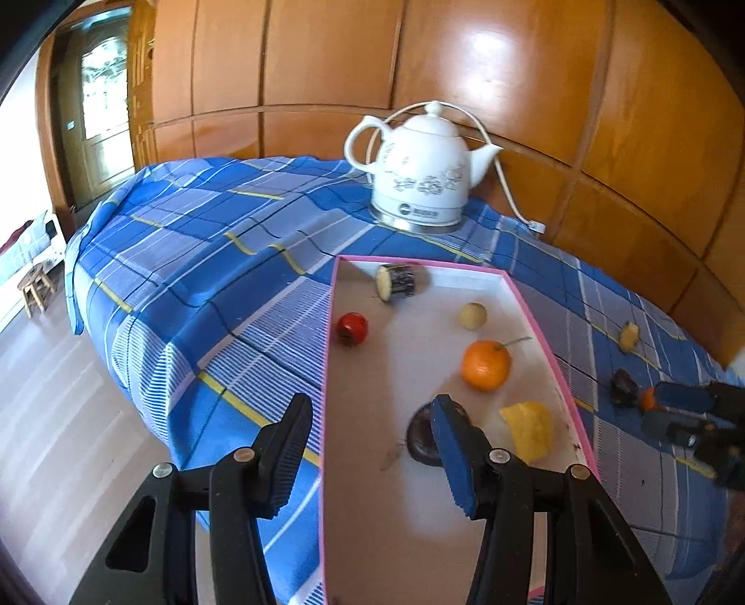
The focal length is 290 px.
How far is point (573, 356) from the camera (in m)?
0.26
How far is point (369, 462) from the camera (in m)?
0.17
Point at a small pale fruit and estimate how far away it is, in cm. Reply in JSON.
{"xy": [472, 316], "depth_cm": 25.2}
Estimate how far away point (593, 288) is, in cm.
38.1
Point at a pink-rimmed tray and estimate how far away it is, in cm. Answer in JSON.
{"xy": [419, 349], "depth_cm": 24.1}
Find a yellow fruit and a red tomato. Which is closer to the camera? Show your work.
Yellow fruit: at (528, 430), depth ≈ 16.4 cm
Red tomato: at (352, 328), depth ≈ 22.3 cm
Comparison: 16.4 < 22.3
Answer: yellow fruit
